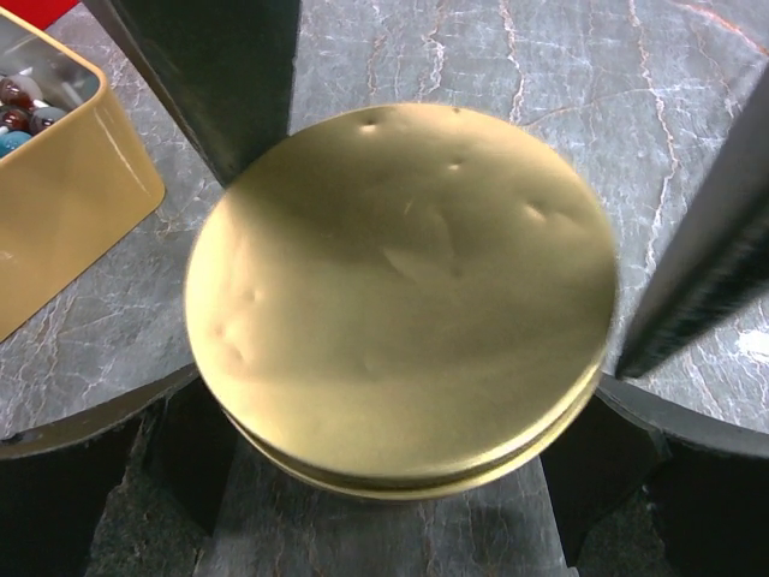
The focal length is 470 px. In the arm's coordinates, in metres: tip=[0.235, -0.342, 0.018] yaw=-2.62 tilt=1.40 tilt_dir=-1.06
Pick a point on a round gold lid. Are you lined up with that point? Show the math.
Round gold lid: at (401, 279)
Spot straight below the gripper: (386, 348)
Gap right in the picture ≈ 0.002 m
Gap up in the picture ≈ -0.014 m (as if seen from straight overhead; perspective puts the point's pixel above the landing spot)
Picture right, in the arm's axes = (cos(yaw), sin(yaw)) = (cos(-2.62), sin(-2.62)) = (-0.867, -0.498)
Picture up, in the arm's axes = (-sin(yaw), cos(yaw)) = (0.498, -0.867)
Move = gap right × picture right + gap up × picture up = 0.002 × (-0.867, -0.498) + (-0.014) × (0.498, -0.867) = (-0.009, 0.011) m
New position = tip + move = (0.235, -0.342) + (-0.009, 0.011) = (0.226, -0.331) m
Distance to move = √((-0.009)² + 0.011²) = 0.014 m
Lined up (within 0.02 m)? 0.014 < 0.02, so yes
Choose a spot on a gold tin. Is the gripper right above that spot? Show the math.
Gold tin: at (81, 183)
Spot straight below the gripper: (386, 348)
Gap right in the picture ≈ -0.096 m
Gap up in the picture ≈ 0.045 m
Picture right, in the arm's axes = (cos(yaw), sin(yaw)) = (cos(-2.62), sin(-2.62)) = (-0.867, -0.498)
Picture up, in the arm's axes = (-sin(yaw), cos(yaw)) = (0.498, -0.867)
Move = gap right × picture right + gap up × picture up = -0.096 × (-0.867, -0.498) + 0.045 × (0.498, -0.867) = (0.106, 0.009) m
New position = tip + move = (0.235, -0.342) + (0.106, 0.009) = (0.341, -0.333) m
Distance to move = √(0.106² + 0.009²) = 0.106 m
Lined up (within 0.02 m)? 0.106 ≥ 0.02, so no
